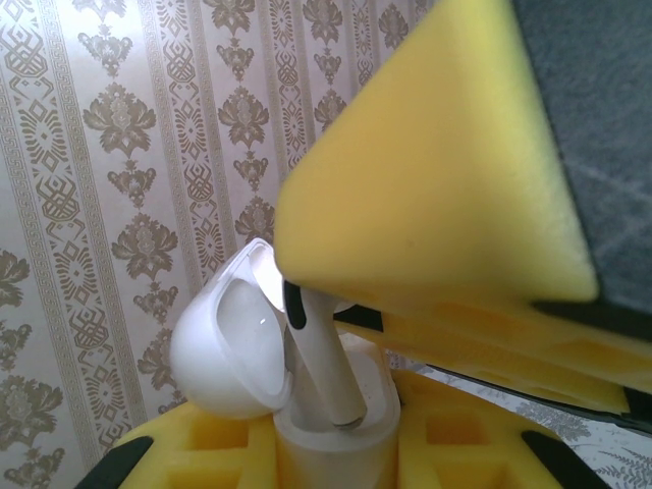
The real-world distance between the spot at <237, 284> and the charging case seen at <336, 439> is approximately 3.2 centimeters.
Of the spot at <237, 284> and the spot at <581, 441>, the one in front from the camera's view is the spot at <237, 284>.
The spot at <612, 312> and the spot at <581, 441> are 57.3 centimeters apart.
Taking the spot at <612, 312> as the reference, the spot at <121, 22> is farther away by 37.7 centimeters.
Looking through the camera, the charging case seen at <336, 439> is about 6.0 centimeters away.
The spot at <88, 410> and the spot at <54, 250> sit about 17.3 centimeters from each other.
